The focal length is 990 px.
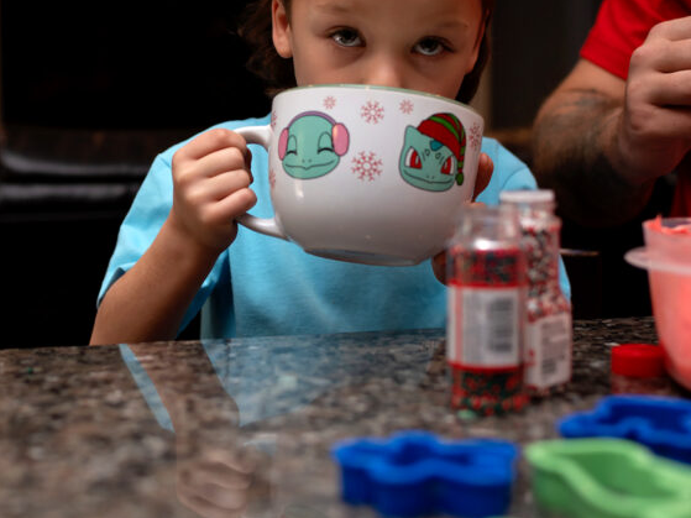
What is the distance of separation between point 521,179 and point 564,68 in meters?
5.17

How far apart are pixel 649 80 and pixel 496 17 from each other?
5.38m

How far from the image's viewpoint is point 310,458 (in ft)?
1.81

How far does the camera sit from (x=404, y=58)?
0.92m

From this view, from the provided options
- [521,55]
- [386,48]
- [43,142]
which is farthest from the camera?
[521,55]

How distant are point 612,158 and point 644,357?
431 millimetres

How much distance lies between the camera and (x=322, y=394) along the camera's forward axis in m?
0.68

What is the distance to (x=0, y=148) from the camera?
200 centimetres

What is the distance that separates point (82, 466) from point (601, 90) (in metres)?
0.94

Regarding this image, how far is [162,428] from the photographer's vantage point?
592mm

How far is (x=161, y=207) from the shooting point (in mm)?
1052

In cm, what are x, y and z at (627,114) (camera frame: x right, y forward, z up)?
(27, 98, 14)

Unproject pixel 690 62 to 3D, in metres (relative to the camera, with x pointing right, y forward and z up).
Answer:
(0.29, 0.85, 0.17)

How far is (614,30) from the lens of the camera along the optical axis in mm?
1279

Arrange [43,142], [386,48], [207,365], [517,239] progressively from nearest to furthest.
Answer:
[517,239]
[207,365]
[386,48]
[43,142]

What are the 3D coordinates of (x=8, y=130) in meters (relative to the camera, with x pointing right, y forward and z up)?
(-0.73, 2.08, 0.28)

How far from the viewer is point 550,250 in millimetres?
659

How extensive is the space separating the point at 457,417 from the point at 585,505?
6.5 inches

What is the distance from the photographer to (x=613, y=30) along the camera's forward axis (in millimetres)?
1280

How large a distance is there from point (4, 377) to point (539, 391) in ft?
1.22

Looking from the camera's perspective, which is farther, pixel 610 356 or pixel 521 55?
pixel 521 55

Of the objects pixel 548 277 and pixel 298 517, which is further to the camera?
pixel 548 277

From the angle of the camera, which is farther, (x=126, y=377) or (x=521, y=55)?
(x=521, y=55)
